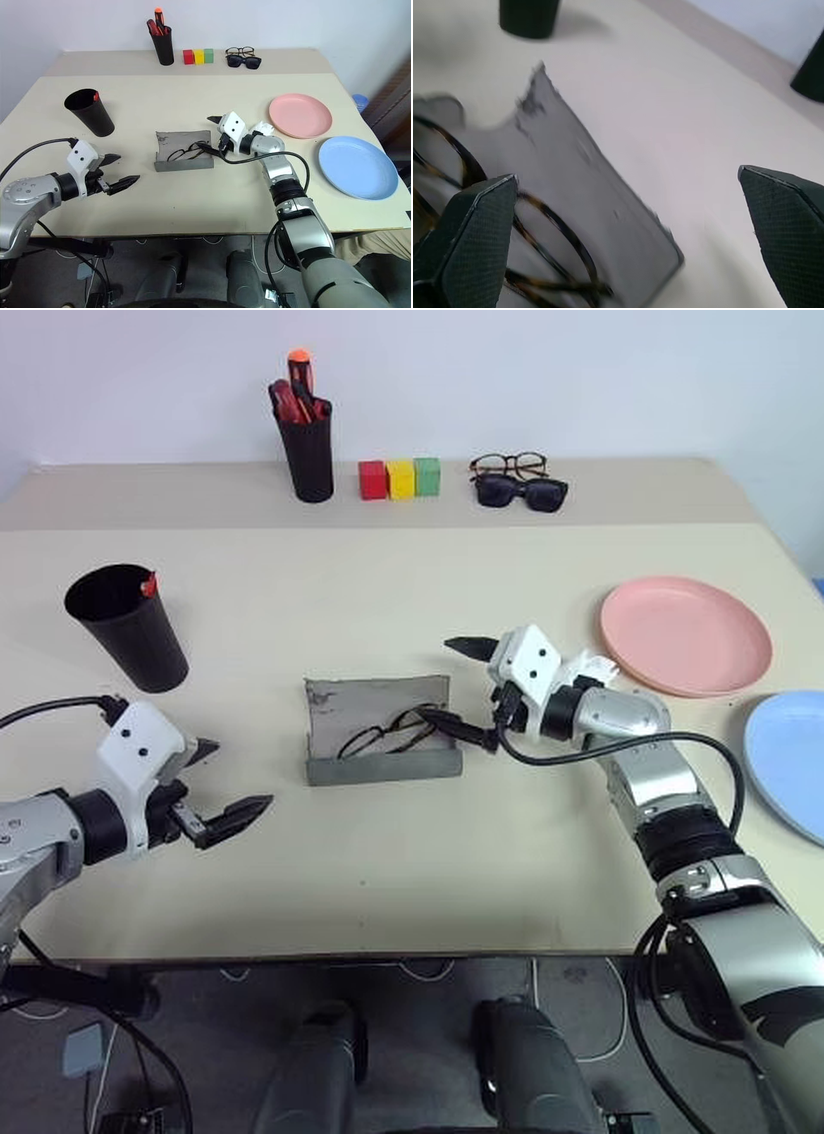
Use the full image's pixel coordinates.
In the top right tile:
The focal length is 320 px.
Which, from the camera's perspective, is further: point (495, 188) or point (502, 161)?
point (502, 161)

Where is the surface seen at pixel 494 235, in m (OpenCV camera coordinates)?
(-0.031, 0.021, 0.077)

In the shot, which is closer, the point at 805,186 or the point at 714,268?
the point at 805,186

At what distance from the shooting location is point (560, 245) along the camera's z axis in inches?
5.77

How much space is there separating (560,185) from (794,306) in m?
0.126

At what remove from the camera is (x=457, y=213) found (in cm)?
6.6

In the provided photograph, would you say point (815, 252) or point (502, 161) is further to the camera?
point (502, 161)

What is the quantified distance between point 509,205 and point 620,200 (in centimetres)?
8.9

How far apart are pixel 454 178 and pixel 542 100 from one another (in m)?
0.087

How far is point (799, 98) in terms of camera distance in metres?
0.470

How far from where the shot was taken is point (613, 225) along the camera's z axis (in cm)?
16.2

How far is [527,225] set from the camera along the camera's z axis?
0.150 meters

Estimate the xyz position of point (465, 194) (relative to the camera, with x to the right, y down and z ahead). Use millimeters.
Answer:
(-37, 10, 74)

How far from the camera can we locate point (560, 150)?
197mm

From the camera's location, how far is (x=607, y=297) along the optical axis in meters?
0.134

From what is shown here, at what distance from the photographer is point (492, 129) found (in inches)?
7.81
